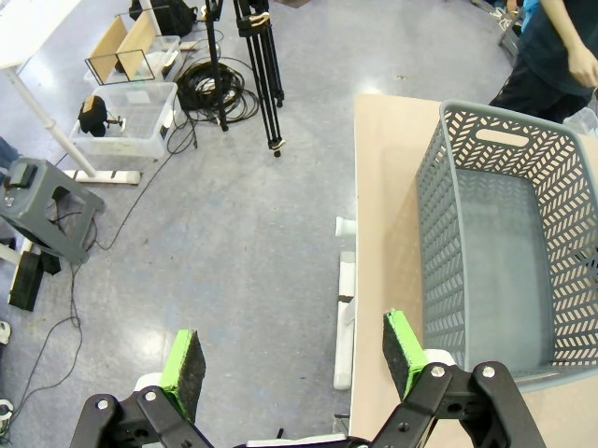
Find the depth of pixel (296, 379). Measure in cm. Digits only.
113.7
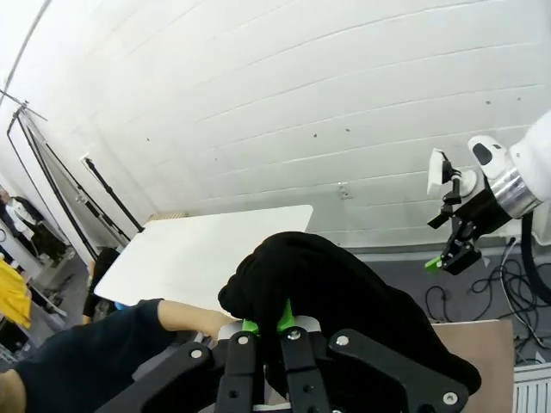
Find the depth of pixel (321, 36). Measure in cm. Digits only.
117.9
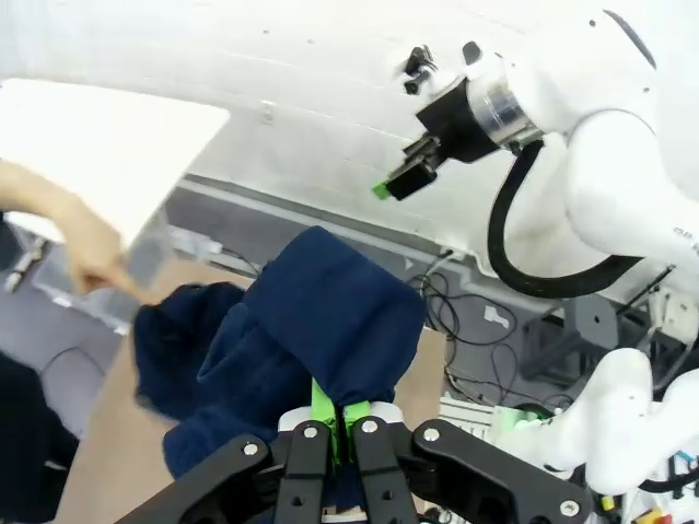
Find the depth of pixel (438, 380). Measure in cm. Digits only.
71.2
